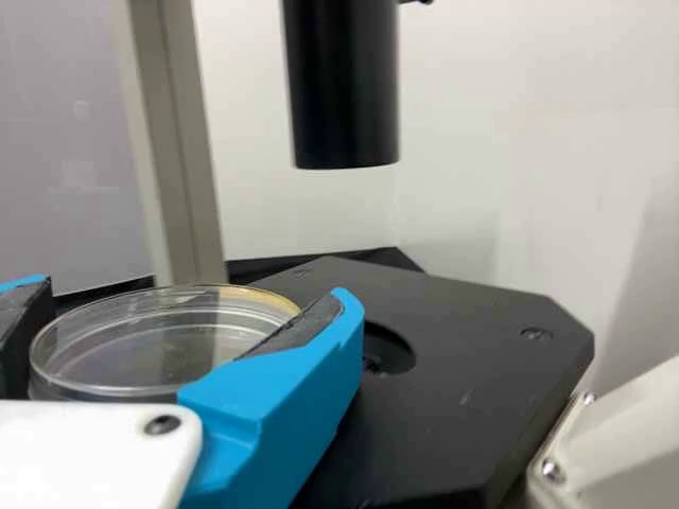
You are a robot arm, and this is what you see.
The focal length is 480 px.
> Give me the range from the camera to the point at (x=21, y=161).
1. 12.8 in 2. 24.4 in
1
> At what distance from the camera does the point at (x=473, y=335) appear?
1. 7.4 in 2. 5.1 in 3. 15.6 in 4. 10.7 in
1
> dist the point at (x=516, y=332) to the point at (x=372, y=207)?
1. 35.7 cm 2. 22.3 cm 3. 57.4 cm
3
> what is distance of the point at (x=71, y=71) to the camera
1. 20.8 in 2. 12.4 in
2
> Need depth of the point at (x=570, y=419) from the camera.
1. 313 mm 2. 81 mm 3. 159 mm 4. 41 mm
3
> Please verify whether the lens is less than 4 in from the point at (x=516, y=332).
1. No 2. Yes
1
